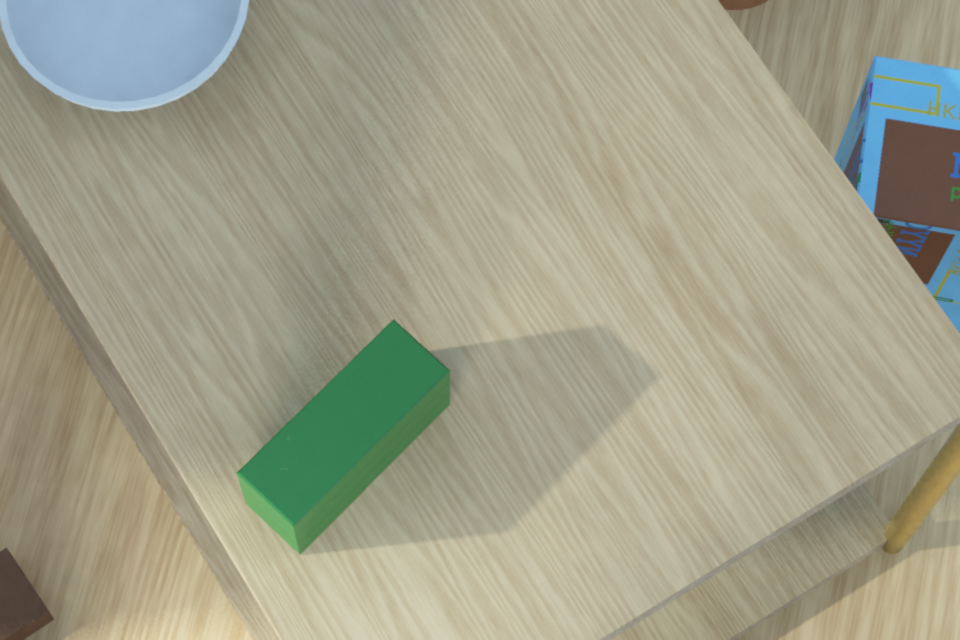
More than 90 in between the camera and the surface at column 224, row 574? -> No
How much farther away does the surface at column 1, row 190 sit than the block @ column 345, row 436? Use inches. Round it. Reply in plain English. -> Depth-wise, the surface at column 1, row 190 exceeds the block @ column 345, row 436 by 12 in.
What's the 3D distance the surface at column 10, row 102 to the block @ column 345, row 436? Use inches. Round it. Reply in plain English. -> The real-world distance between the surface at column 10, row 102 and the block @ column 345, row 436 is approximately 8 in.
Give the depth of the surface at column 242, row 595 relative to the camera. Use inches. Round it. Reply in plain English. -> The camera is separated from the surface at column 242, row 595 by 43 in.
